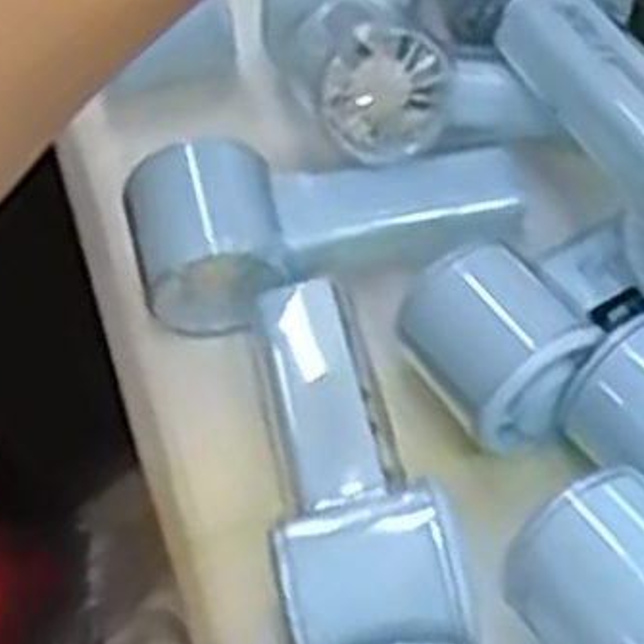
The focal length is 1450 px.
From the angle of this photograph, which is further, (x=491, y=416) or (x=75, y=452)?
(x=75, y=452)

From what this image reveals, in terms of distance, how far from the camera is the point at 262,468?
1.788 ft

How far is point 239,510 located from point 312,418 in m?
0.048

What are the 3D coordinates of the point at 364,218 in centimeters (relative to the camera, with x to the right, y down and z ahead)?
(1.6, -4.1, 56.1)

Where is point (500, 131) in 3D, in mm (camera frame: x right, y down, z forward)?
(71, -75, 569)

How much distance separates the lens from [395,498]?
1.557ft

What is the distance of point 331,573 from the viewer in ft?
1.516

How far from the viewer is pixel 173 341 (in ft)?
1.855

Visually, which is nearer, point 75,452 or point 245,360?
point 245,360

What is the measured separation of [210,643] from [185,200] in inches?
6.17

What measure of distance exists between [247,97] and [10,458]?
569 millimetres

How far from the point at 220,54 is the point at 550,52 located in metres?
0.161

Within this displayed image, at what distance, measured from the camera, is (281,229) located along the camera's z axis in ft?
1.812

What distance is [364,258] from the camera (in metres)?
0.559

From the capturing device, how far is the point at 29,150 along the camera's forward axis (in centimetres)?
42.7

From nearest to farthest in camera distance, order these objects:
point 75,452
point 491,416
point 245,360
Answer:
1. point 491,416
2. point 245,360
3. point 75,452

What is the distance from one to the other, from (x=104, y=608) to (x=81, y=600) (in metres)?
0.025

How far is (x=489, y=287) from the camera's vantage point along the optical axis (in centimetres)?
51.2

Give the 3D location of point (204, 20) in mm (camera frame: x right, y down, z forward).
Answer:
(-51, -131, 621)

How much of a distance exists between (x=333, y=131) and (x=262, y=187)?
3.5 centimetres

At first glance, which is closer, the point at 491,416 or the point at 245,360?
the point at 491,416

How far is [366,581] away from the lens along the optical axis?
1.505ft

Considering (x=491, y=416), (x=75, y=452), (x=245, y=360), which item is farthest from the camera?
(x=75, y=452)
